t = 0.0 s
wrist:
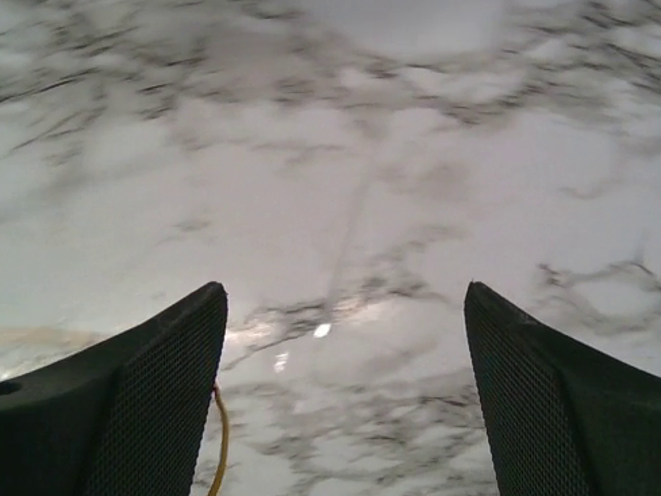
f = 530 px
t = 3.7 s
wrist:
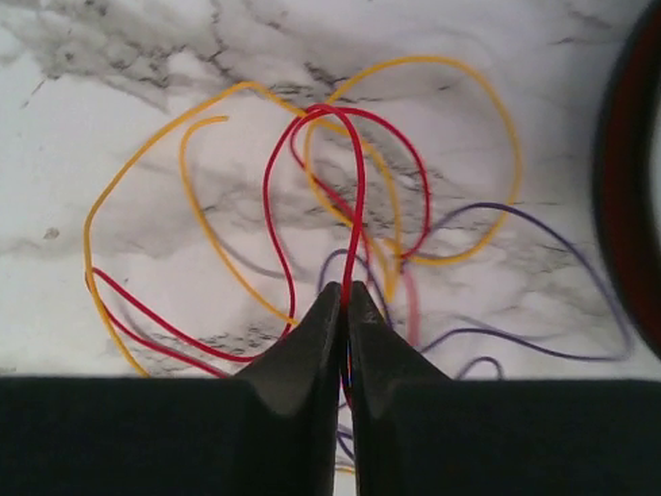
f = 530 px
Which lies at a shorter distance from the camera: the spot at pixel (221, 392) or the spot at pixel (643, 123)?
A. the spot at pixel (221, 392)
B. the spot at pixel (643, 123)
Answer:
A
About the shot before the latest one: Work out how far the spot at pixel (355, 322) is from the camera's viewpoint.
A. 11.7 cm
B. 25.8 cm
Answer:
B
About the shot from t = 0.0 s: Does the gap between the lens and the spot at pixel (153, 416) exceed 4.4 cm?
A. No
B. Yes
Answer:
B
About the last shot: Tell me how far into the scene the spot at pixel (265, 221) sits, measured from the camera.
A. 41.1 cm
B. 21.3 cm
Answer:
B
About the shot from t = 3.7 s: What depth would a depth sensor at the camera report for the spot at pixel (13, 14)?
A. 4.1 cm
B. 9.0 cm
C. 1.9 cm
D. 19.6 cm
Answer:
D
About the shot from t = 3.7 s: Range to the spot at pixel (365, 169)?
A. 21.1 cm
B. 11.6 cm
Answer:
A
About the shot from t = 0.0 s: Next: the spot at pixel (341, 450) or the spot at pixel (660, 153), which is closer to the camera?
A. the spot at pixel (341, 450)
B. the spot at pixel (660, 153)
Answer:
B
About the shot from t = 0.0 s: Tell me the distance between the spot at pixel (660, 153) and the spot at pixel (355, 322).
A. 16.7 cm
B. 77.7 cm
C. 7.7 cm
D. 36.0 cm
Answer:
A
